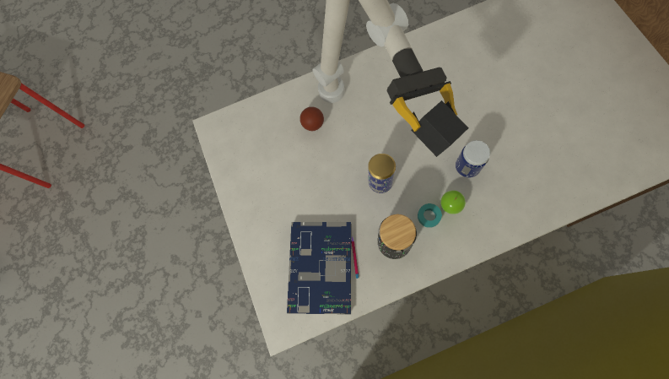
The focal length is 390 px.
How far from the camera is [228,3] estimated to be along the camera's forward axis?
245.8 centimetres

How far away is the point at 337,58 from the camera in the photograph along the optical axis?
0.931 meters

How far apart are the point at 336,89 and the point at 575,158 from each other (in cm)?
66.3

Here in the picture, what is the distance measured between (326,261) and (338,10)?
567 mm

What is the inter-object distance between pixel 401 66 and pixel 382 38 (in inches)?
2.79

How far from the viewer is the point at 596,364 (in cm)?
79.7

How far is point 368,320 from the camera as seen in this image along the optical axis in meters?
1.820

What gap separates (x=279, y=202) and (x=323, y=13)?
5.629 feet

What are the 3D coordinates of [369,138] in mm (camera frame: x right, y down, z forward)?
(97, -143, 1086)

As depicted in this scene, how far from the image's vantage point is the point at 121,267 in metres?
2.004

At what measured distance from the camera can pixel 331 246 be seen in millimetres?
982

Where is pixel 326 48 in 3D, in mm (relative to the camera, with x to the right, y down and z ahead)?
(-18, -317, 879)

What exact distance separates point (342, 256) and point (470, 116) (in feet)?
1.709

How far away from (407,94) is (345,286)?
481mm

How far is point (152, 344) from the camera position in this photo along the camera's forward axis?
6.153 ft

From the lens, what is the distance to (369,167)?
93.0 cm

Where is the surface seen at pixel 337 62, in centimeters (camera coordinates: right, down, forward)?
(0.7, -31.0, 95.3)

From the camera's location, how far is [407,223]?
33.91 inches
